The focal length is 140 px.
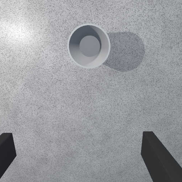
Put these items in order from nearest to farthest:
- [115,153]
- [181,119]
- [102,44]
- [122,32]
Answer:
1. [102,44]
2. [122,32]
3. [181,119]
4. [115,153]

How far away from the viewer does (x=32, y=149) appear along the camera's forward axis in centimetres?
46.2

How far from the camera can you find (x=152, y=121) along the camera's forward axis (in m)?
0.43

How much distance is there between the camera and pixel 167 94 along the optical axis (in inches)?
15.83

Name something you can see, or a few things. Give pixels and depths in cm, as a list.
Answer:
- cup (88, 45): 36.1 cm

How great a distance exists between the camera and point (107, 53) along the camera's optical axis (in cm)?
28.0

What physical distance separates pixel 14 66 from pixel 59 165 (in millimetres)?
340

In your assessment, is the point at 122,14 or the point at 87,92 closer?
the point at 122,14

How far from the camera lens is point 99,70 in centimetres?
38.4

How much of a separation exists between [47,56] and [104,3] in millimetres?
188

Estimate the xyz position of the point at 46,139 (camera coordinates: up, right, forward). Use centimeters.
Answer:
(-14.9, -13.9, 45.0)

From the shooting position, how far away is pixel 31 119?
430 millimetres

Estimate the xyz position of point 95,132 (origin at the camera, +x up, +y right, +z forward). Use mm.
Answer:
(-126, 15, 441)

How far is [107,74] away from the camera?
38.7 centimetres

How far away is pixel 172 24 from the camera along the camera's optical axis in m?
0.35

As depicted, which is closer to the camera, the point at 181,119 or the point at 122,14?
the point at 122,14

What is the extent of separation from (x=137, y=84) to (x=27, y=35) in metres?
0.31

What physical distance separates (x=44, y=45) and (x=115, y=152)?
37.9 centimetres
